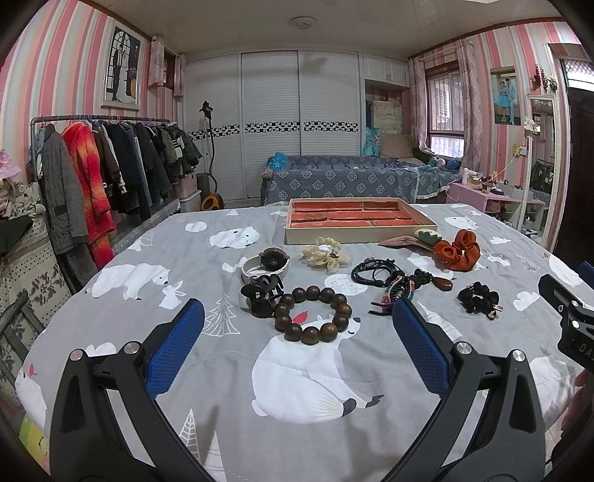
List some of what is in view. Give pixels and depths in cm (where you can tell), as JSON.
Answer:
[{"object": "clothes rack", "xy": [104, 167]}, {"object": "wooden bead bracelet", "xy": [314, 314]}, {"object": "cream flower scrunchie", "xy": [327, 254], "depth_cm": 36.7}, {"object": "black scrunchie", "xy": [479, 298], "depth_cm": 23.1}, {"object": "rust scrunchie", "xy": [456, 254], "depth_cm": 34.0}, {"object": "watch", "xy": [266, 264], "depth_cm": 37.2}]

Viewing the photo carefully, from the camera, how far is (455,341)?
0.630 feet

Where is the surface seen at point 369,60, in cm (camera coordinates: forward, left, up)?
(293.3, -126.0, 302.6)

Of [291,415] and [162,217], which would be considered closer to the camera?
[291,415]

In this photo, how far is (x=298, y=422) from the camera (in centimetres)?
14.2

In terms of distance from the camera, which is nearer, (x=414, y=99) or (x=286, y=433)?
(x=286, y=433)

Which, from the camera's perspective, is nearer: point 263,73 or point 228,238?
point 228,238

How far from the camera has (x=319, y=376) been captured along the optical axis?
0.609 ft

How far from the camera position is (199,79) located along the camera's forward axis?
113.47 inches

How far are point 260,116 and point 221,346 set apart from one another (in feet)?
12.184

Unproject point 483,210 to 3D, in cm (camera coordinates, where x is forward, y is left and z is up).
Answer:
(142.9, -155.7, 21.8)

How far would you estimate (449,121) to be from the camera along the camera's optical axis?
2.616 metres

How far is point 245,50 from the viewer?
275.5 centimetres

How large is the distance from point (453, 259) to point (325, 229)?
248 millimetres

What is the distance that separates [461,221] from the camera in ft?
1.747

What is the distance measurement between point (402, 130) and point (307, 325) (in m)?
4.322

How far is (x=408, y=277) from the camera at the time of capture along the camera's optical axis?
293 mm

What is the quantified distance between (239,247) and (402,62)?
4486 millimetres
